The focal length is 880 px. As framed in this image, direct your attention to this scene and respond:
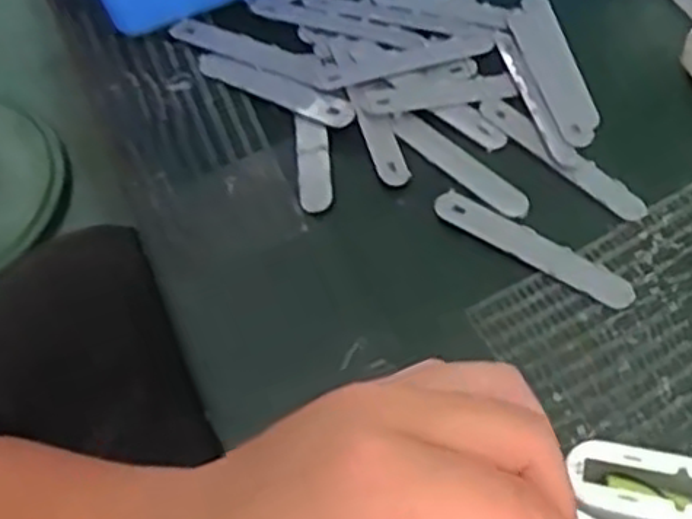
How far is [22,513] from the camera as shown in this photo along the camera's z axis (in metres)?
0.291

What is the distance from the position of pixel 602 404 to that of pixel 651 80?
0.185 m

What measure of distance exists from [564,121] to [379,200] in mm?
96

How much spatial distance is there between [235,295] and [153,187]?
70 millimetres

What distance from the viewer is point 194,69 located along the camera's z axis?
18.26 inches

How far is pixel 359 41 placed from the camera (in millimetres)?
455

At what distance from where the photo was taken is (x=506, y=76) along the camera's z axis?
0.440m

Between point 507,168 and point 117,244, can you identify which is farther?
point 117,244

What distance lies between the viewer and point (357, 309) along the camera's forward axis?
0.392m

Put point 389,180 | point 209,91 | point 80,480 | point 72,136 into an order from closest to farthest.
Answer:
1. point 80,480
2. point 389,180
3. point 209,91
4. point 72,136

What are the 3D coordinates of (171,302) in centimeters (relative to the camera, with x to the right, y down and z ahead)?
(-7.9, 1.9, 40.9)

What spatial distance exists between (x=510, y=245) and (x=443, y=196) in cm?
3.9

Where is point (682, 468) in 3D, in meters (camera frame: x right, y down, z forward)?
(0.113, 0.070, 0.292)

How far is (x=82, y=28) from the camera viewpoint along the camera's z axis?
0.521 meters

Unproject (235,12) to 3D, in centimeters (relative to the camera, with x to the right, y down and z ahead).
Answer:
(-6.0, -13.4, 48.0)

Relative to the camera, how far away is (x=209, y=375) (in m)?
0.402

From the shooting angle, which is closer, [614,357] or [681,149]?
[614,357]

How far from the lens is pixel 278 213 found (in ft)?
1.350

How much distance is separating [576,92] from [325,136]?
0.407ft

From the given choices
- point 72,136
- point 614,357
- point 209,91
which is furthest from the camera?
point 72,136

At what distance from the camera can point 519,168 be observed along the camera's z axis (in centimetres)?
41.2

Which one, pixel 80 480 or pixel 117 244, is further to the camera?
pixel 117 244

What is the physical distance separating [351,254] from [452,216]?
49 mm
